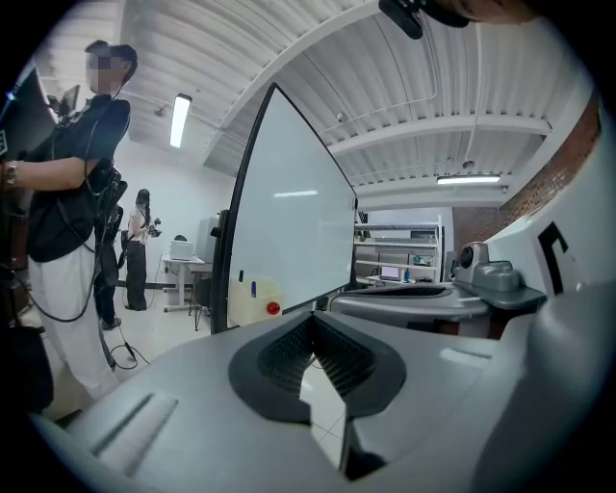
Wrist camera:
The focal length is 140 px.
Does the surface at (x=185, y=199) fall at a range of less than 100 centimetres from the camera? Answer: no
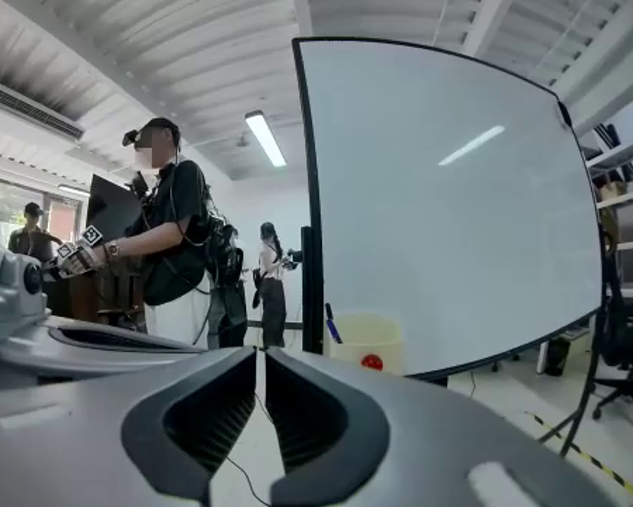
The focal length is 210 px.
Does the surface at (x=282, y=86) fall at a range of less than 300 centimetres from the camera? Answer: yes
